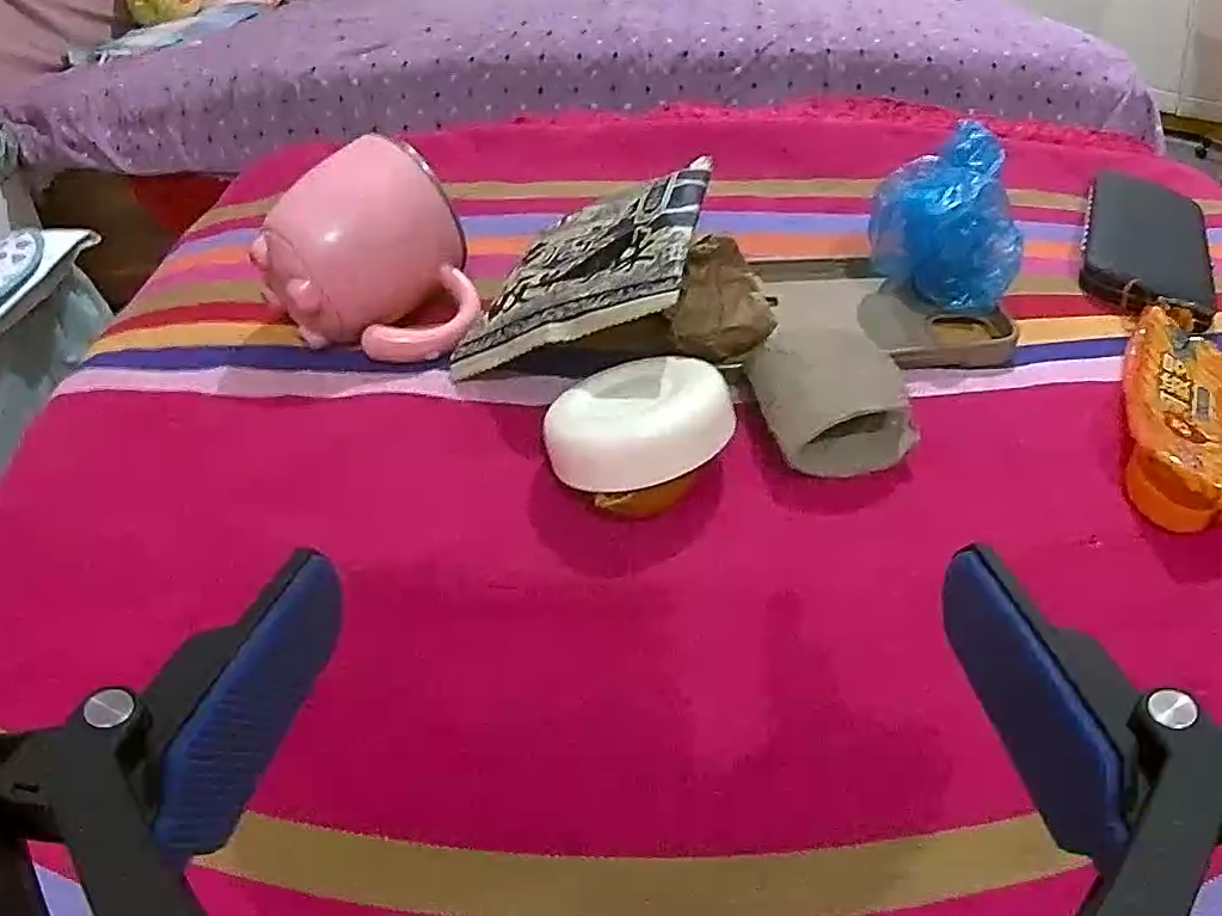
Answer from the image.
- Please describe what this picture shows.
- A gripper with two blue-padded jaws faces a bright pink striped cloth holding a pink mug on its side, a folded patterned item, a cardboard tube, a crumpled blue plastic bag and other small items, with a purple cover behind.
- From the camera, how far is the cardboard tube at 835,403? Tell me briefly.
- 22.9 cm, roughly.
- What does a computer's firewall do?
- Blocks unwanted network traffic
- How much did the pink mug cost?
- The photo can't tell us what the mug cost.
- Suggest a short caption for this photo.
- Household clutter on a striped cloth
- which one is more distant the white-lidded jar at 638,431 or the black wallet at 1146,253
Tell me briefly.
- The black wallet is deeper.
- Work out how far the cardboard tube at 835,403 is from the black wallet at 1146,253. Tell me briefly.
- 24.0 cm
